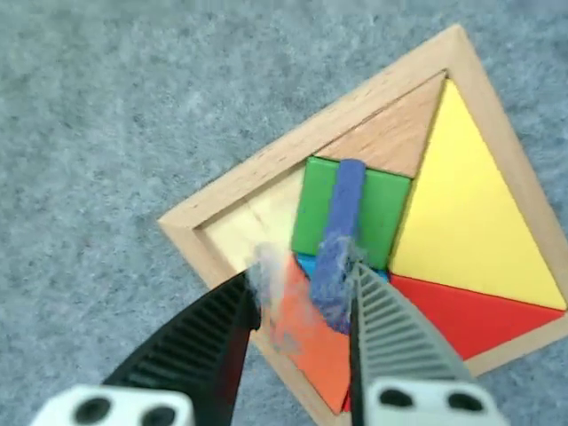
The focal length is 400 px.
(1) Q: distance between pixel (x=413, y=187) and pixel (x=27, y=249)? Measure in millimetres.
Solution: 154 millimetres
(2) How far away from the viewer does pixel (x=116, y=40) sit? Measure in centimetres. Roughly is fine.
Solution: 14 centimetres
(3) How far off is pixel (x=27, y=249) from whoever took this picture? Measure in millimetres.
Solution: 166 millimetres
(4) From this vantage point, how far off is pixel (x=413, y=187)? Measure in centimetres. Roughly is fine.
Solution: 14 centimetres
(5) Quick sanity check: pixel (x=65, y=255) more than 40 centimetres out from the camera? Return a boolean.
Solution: false
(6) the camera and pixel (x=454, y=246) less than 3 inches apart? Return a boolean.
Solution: false
